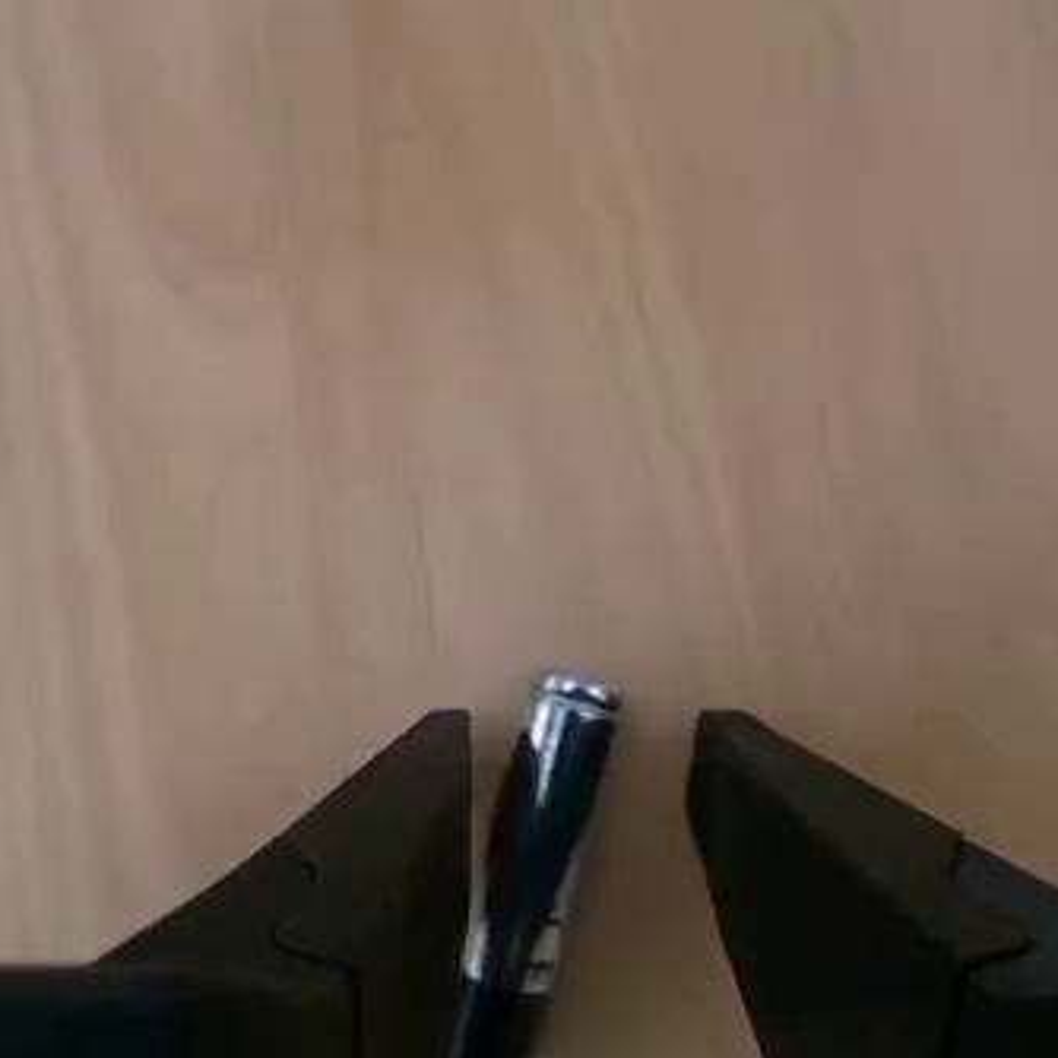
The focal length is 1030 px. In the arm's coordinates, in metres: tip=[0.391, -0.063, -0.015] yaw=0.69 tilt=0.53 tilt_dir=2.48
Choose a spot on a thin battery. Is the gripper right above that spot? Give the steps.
Thin battery: pixel (530, 853)
Going straight down, the gripper lands at: (606, 756)
Error right in the picture: about -0.007 m
Error up in the picture: about -0.008 m
Picture right, in the arm's axes = (cos(yaw), sin(yaw)) = (cos(0.69), sin(0.69)) = (0.771, 0.637)
Picture up, in the arm's axes = (-sin(yaw), cos(yaw)) = (-0.637, 0.771)
Move = error right * picture right + error up * picture up = -0.007 * (0.771, 0.637) + (-0.008) * (-0.637, 0.771) = (0.000, -0.011) m
Goal = tip + move = (0.391, -0.063) + (0.000, -0.011) = (0.391, -0.074) m
Distance to move = sqrt(0.000^2 + (-0.011)^2) = 0.011 m
Lined up (within 0.02 m)? 0.011 < 0.02, so yes
